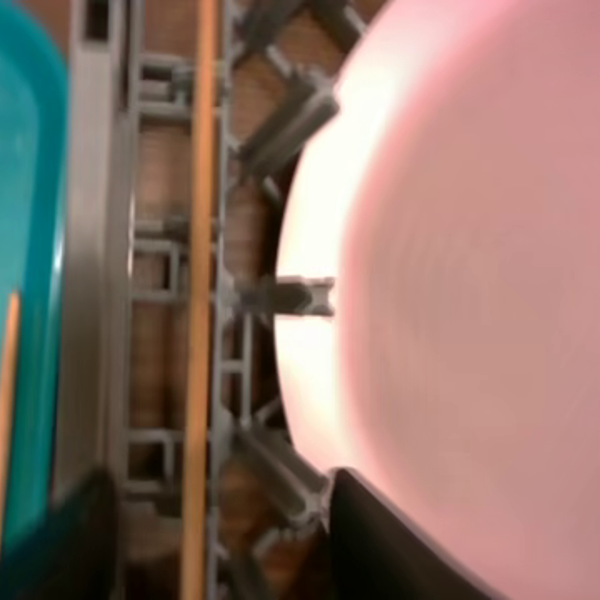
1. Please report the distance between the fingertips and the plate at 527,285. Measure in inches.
7.0 in
